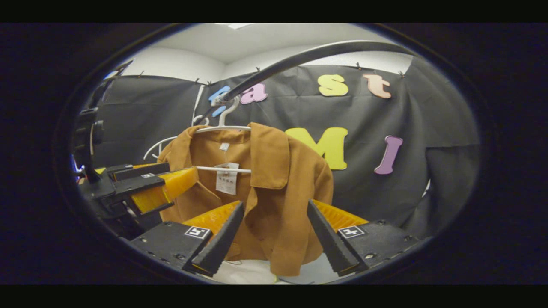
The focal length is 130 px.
Depth reading at the surface at x=346, y=158, in meters? Roughly is fine. 0.63 m
Depth reading at the jacket at x=278, y=188, in meters? Roughly is fine. 0.22 m
Depth reading at the surface at x=253, y=238, in meters? Roughly is fine. 0.29 m
Depth reading at the surface at x=314, y=172, in meters? Roughly is fine. 0.22 m
